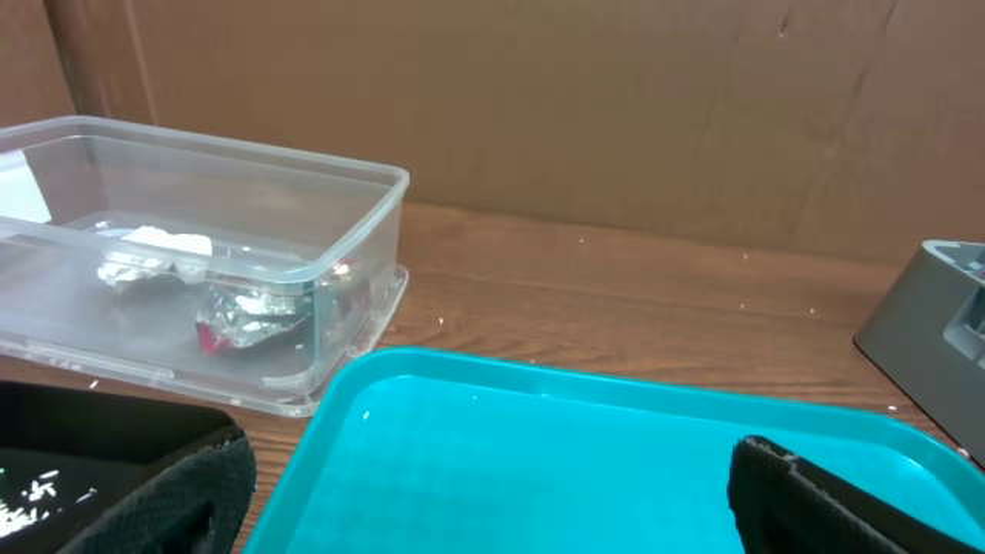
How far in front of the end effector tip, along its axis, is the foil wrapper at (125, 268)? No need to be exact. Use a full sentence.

In the pointing direction, the distance still to close between the jaws and the foil wrapper at (125, 268) is 17 cm.

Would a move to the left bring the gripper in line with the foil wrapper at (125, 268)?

Yes

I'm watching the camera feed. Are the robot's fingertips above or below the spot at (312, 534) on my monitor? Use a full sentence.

In the picture, the robot's fingertips are above the spot at (312, 534).

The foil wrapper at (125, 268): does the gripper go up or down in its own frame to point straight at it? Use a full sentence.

In gripper coordinates, pointing straight at the foil wrapper at (125, 268) requires the gripper to move down.

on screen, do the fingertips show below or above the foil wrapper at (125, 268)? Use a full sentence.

The fingertips appear below the foil wrapper at (125, 268) in the image.

